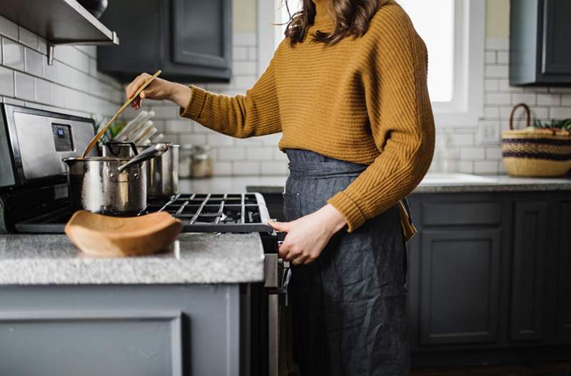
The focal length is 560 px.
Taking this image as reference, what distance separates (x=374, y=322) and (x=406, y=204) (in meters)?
0.40

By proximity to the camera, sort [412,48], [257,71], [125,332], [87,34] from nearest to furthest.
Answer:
[125,332] < [412,48] < [87,34] < [257,71]

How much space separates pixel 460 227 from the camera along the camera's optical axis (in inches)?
103

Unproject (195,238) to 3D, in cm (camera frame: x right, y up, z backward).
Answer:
(-17, -10, -107)

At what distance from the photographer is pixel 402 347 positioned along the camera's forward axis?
4.33 ft

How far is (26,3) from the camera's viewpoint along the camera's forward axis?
1.39m

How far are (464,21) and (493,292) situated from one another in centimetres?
158

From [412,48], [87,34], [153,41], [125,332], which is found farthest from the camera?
[153,41]

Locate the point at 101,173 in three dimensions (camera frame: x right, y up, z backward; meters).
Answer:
(-0.38, 0.03, -1.15)

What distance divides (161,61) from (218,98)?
1085mm

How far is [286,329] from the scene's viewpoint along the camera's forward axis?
1.38 m

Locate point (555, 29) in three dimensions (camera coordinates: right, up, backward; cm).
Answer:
(142, 83, -293)

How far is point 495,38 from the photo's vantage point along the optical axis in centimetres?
323

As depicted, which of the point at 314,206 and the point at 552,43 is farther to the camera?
the point at 552,43

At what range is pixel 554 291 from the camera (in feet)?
8.82

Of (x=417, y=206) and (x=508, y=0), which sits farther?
(x=508, y=0)

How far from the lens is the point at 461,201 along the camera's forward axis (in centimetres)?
259

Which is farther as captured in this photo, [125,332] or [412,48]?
[412,48]

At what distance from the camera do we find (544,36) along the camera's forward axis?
9.62ft

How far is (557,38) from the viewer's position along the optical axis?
294cm

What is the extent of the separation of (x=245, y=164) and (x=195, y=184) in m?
0.54

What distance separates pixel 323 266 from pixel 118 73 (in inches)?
69.2

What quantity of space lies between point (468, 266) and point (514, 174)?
657 mm
